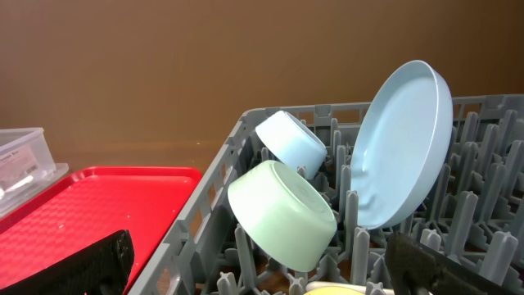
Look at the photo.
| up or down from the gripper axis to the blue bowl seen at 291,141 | down |
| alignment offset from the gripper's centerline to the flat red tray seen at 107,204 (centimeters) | left by 26 and down by 21 |
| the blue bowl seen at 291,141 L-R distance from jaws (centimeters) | right by 4 |
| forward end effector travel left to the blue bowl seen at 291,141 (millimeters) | 262 |
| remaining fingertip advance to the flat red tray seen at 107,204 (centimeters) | 30 |
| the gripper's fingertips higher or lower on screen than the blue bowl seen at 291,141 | lower |
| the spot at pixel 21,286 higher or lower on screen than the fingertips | lower |
